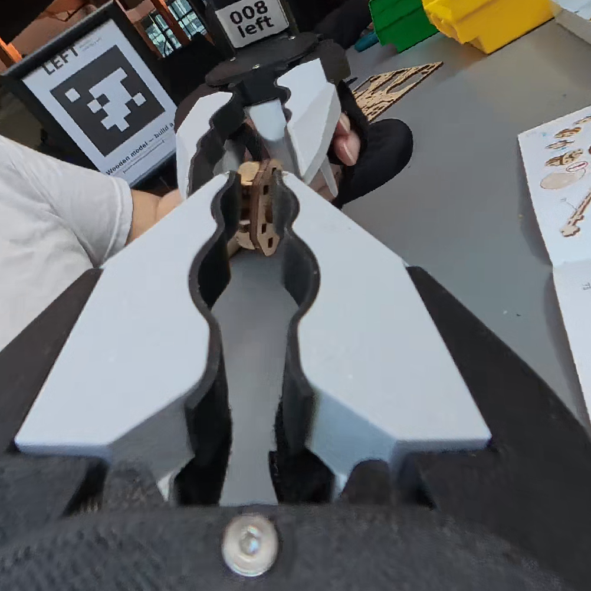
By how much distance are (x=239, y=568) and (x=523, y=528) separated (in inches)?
1.29

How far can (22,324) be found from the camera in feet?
1.103

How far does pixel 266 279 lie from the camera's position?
1.318 feet

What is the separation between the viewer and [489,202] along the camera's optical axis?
309 millimetres

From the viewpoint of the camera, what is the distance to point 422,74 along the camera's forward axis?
1.902 ft

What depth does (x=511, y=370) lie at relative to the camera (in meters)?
0.080

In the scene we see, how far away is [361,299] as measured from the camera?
3.53 inches

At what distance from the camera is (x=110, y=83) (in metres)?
0.813

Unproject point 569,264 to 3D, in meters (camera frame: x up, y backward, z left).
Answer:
(0.018, -0.235, -0.127)

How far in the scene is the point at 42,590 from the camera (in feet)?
0.167

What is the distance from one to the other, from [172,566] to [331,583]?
0.016 meters

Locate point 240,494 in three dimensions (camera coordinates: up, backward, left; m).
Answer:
(-0.092, -0.248, 0.029)

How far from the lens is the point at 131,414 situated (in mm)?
70

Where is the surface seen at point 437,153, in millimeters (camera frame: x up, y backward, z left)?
(124, -397, -118)
